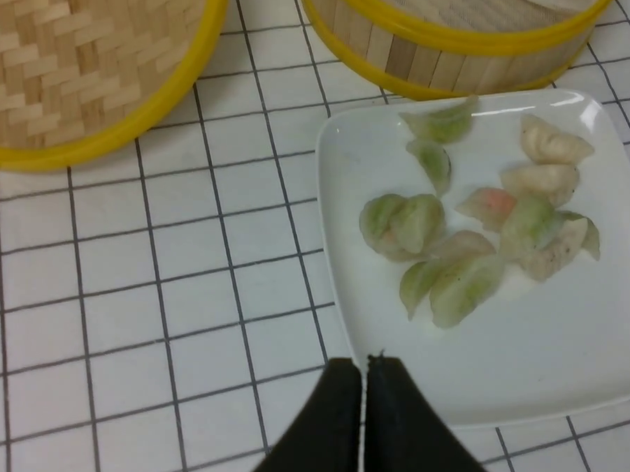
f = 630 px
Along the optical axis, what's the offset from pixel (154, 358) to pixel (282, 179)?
Approximately 6.1 cm.
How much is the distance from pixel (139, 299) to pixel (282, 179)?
Approximately 12.9 cm.
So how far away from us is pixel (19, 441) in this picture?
37.4 cm from the camera.
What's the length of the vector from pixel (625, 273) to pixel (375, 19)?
roughly 25.2 cm
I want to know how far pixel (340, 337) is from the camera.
Roughly 41.1 cm from the viewpoint.
